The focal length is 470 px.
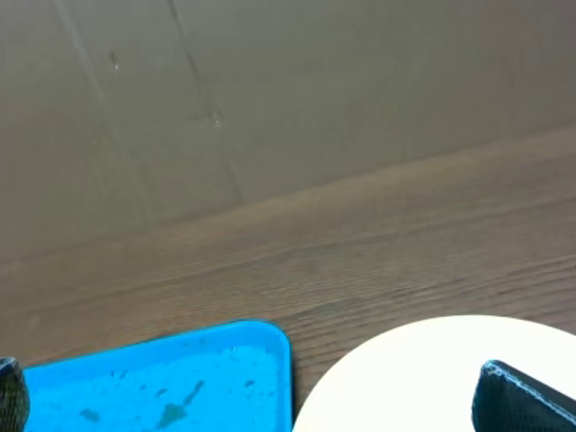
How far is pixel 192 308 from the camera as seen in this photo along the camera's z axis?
46.6 cm

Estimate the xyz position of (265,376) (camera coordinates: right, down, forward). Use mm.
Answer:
(-17, 120, 350)

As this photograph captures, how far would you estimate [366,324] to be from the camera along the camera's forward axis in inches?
14.78

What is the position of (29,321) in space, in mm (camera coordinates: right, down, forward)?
(-313, 128, 539)

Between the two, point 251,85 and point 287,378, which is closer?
point 287,378

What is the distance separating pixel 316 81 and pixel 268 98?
63 mm

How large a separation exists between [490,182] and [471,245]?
12.1 cm

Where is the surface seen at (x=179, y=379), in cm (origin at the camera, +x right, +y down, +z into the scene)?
(-8.9, 13.3, 37.3)

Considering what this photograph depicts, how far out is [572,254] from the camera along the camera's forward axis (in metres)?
0.382

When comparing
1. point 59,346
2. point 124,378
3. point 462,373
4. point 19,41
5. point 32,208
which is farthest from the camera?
point 32,208

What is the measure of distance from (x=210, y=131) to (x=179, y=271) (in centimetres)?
19.5

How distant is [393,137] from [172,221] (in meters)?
0.332

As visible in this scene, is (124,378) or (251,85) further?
(251,85)

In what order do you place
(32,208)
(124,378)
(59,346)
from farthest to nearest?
1. (32,208)
2. (59,346)
3. (124,378)

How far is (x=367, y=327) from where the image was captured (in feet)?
1.227

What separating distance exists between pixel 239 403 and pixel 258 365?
0.037 m

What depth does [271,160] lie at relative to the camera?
0.631 meters

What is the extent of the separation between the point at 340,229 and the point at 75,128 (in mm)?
394

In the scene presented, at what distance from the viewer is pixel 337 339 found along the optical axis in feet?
1.218

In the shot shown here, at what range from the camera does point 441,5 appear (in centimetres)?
53.6

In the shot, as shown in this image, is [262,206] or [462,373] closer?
[462,373]

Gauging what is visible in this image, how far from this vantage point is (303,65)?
57.4 centimetres

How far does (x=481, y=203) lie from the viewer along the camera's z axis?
48.5 cm
